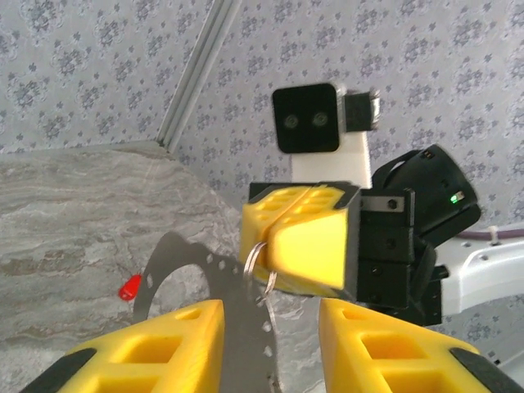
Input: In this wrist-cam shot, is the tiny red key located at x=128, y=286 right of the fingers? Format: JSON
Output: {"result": false}
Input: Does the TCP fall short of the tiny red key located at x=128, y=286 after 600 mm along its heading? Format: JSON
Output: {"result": false}
